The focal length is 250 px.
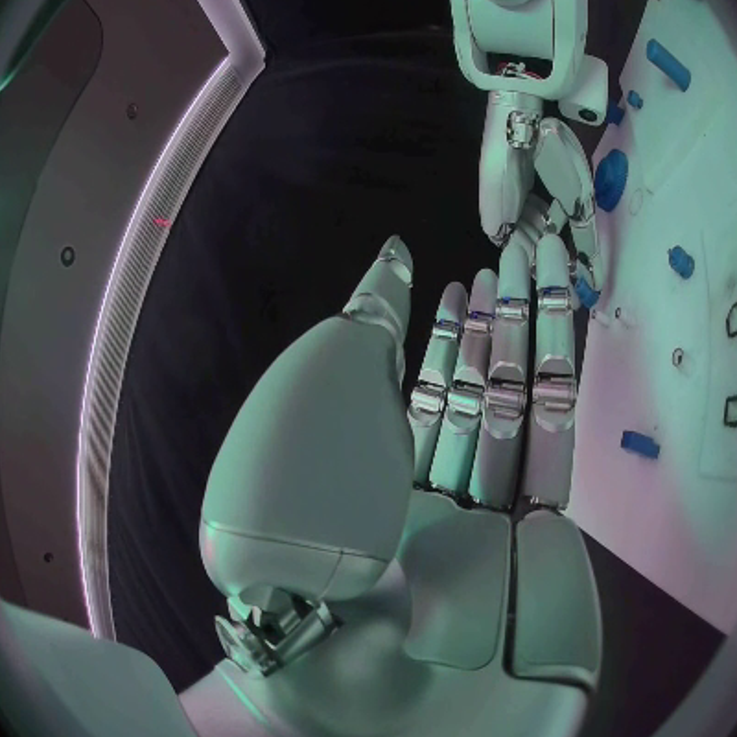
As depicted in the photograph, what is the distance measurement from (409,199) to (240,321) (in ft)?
1.837

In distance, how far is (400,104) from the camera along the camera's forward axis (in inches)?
24.95

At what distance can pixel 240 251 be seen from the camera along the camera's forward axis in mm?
740

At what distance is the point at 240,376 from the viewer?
67.3 cm

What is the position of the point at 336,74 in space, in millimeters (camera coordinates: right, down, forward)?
(-144, -953, 740)

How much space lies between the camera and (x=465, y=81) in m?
0.581

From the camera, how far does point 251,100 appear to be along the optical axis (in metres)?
0.896

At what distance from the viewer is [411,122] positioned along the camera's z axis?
613mm

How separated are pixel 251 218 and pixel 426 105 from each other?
65.4 cm

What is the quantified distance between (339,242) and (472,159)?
41.1 cm

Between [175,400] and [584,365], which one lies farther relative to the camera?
[175,400]

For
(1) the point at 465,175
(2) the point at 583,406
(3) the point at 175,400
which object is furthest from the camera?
(3) the point at 175,400

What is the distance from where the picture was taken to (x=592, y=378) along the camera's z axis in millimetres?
195

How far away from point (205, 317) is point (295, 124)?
66.7cm

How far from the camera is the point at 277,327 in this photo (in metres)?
0.655

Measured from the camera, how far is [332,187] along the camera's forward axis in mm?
660

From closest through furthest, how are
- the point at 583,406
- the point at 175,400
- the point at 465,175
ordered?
1. the point at 583,406
2. the point at 465,175
3. the point at 175,400

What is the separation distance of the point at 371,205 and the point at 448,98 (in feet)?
1.366

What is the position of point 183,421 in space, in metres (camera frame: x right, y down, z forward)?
(-0.639, 0.157, 0.733)

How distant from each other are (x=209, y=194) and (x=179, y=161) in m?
0.285

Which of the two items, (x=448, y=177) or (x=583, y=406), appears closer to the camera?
(x=583, y=406)

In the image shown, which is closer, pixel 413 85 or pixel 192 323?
pixel 413 85

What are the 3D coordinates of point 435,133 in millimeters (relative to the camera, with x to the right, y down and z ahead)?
(193, -544, 587)
